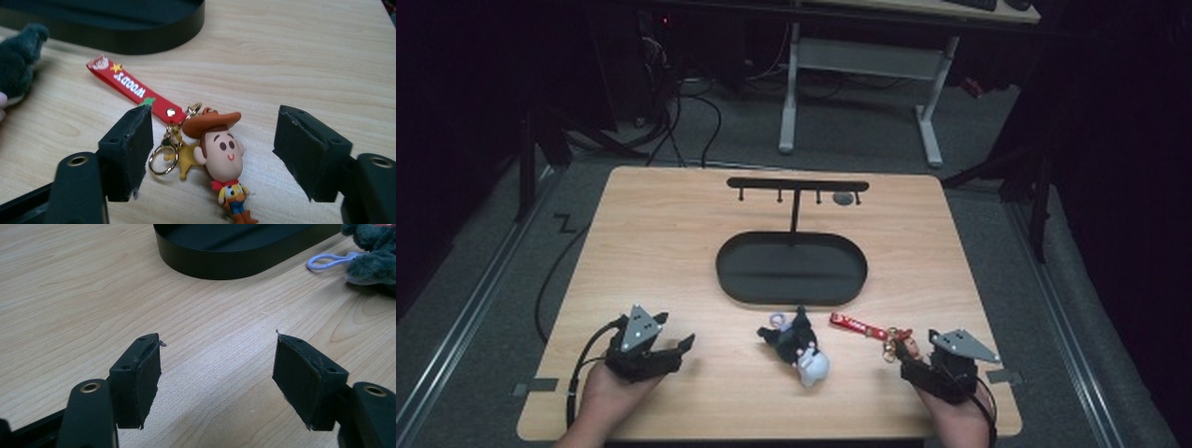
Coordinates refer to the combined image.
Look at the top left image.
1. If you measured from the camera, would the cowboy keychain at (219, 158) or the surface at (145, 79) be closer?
The cowboy keychain at (219, 158)
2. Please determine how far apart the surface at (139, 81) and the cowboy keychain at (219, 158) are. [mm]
About 100 millimetres
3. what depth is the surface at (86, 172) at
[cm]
About 5.9 centimetres
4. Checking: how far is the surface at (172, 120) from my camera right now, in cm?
About 15.5 centimetres
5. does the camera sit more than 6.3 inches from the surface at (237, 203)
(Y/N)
N
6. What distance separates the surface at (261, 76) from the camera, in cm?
About 19.4 centimetres
